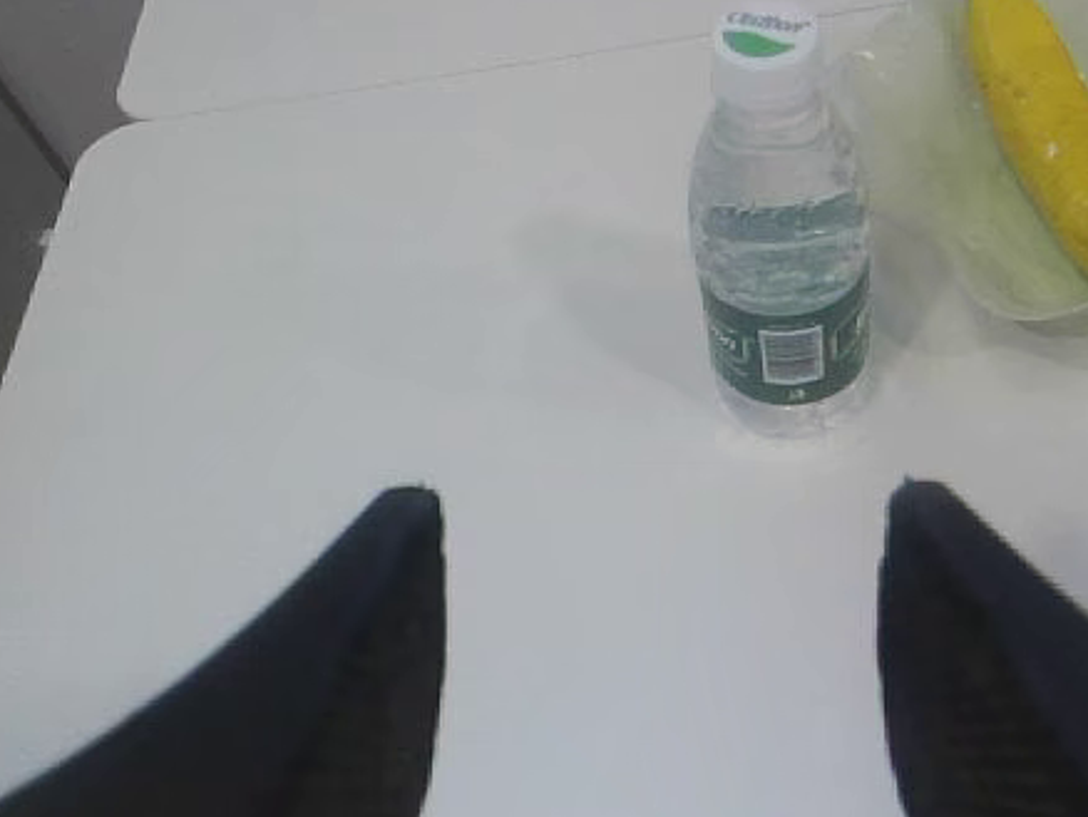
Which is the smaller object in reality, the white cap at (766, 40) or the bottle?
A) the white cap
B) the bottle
A)
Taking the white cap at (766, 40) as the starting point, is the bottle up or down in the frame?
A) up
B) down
B)
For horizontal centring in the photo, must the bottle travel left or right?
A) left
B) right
A)
